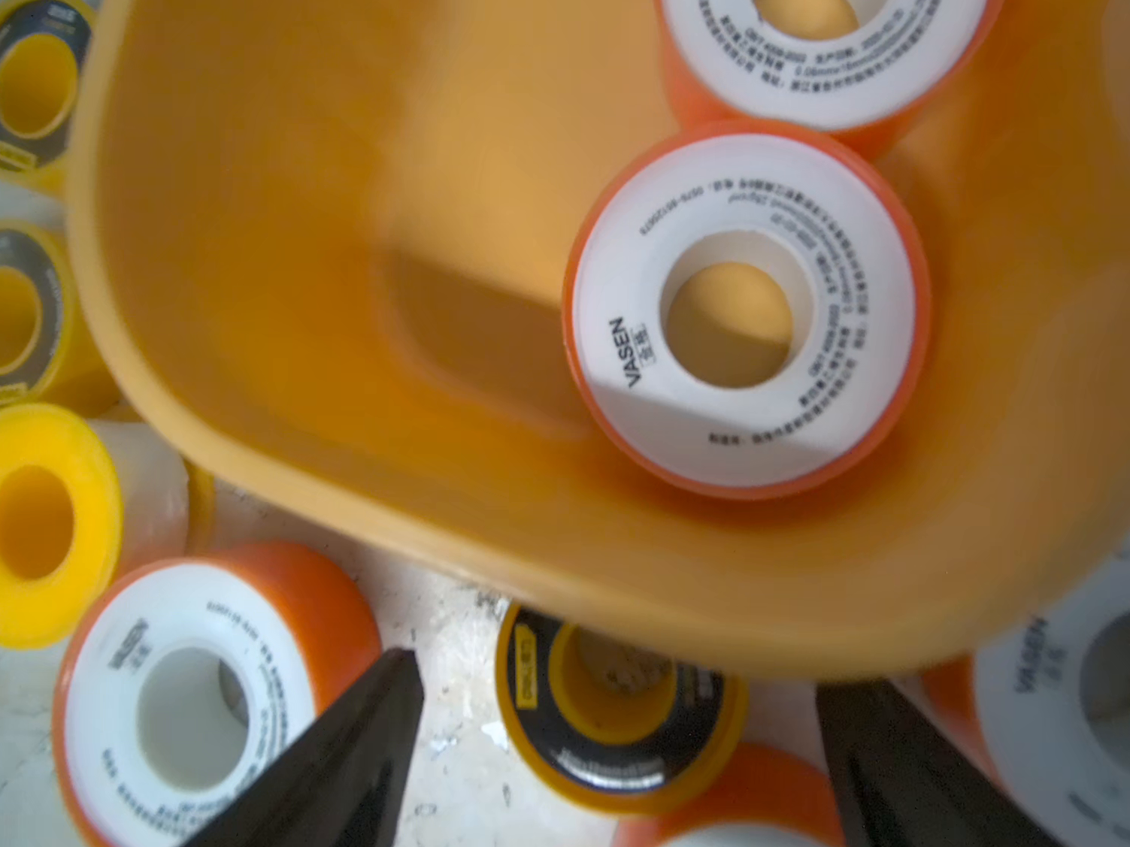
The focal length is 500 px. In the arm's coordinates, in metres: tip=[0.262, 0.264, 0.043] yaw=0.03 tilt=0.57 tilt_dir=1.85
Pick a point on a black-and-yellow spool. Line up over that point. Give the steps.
Black-and-yellow spool: pixel (613, 721)
Spot straight below the gripper: (604, 667)
Error right in the picture ≈ -0.001 m
Error up in the picture ≈ -0.018 m
Picture right, in the arm's axes = (cos(yaw), sin(yaw)) = (cos(0.03), sin(0.03)) = (1.000, 0.030)
Picture up, in the arm's axes = (-sin(yaw), cos(yaw)) = (-0.030, 1.000)
Move = error right × picture right + error up × picture up = -0.001 × (1.000, 0.030) + (-0.018) × (-0.030, 1.000) = (0.000, -0.018) m
Target = tip + move = (0.262, 0.264) + (0.000, -0.018) = (0.262, 0.246) m
Distance to move = √(0.000² + (-0.018)²) = 0.018 m
Already lined up (within 0.02 m)? 0.018 < 0.02, so yes
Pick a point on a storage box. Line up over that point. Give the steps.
Storage box: pixel (296, 207)
Spot straight below the gripper: (604, 667)
Error right in the picture ≈ -0.069 m
Error up in the picture ≈ 0.091 m
Picture right, in the arm's axes = (cos(yaw), sin(yaw)) = (cos(0.03), sin(0.03)) = (1.000, 0.030)
Picture up, in the arm's axes = (-sin(yaw), cos(yaw)) = (-0.030, 1.000)
Move = error right × picture right + error up × picture up = -0.069 × (1.000, 0.030) + 0.091 × (-0.030, 1.000) = (-0.072, 0.089) m
Target = tip + move = (0.262, 0.264) + (-0.072, 0.089) = (0.190, 0.353) m
Distance to move = √((-0.072)² + 0.089²) = 0.114 m
Already lined up (within 0.02 m)? 0.114 ≥ 0.02, so no
